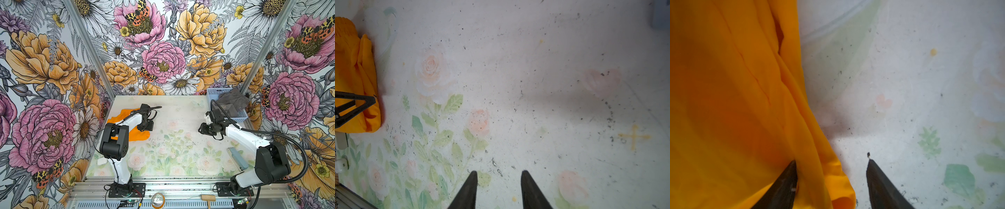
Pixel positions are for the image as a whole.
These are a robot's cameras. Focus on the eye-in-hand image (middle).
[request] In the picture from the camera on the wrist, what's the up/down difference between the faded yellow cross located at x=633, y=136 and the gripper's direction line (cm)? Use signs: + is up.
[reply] 0.5
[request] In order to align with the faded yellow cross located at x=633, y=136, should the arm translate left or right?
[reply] right
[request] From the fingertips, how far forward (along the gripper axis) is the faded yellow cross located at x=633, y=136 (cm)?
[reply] 4.1
